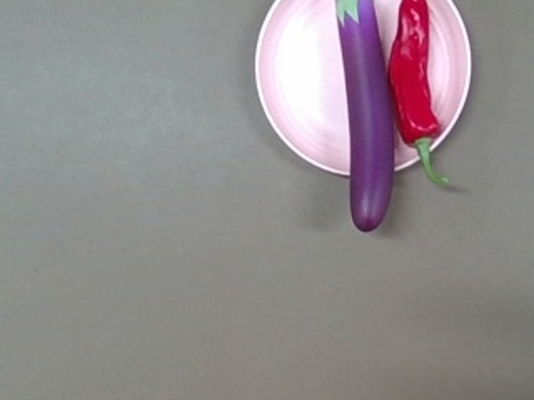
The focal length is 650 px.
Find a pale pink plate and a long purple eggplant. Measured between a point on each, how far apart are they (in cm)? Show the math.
Pale pink plate: at (297, 52), depth ≈ 61.2 cm
Long purple eggplant: at (371, 129), depth ≈ 57.1 cm
Gap across the image ≈ 10.7 cm
Depth gap = 61.2 − 57.1 = 4.1 cm
Total distance = √(gap across the image² + depth gap²) = √(10.7² + 4.1²) = 11.5 cm
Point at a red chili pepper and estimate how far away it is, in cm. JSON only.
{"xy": [409, 62], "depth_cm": 57.3}
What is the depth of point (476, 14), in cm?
61.1
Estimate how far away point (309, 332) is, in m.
0.659
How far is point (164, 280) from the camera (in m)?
0.654
